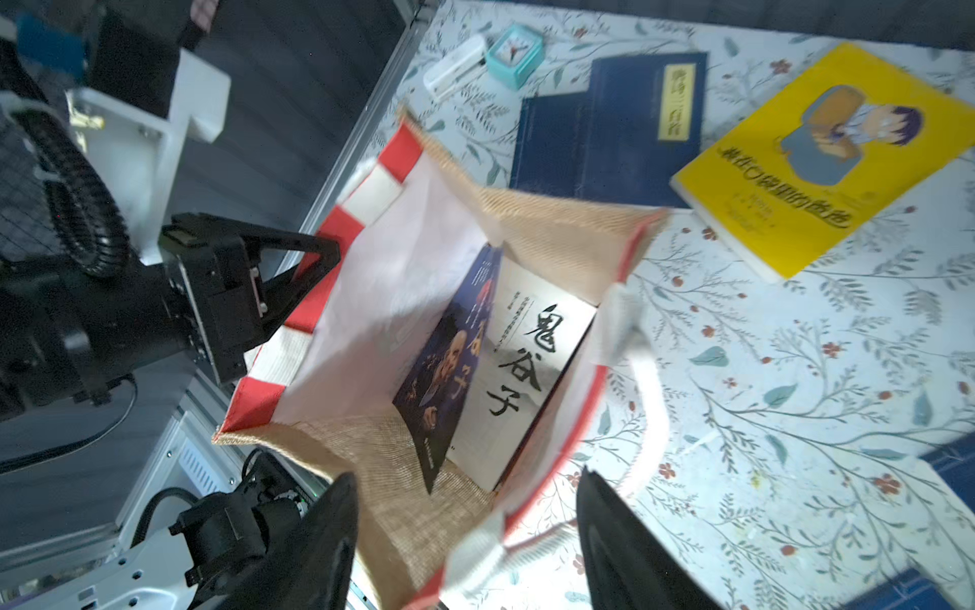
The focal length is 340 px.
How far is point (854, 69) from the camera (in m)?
0.354
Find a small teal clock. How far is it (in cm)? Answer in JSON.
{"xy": [516, 54], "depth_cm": 47.7}
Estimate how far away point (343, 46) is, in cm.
55.4
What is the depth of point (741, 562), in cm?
30.8
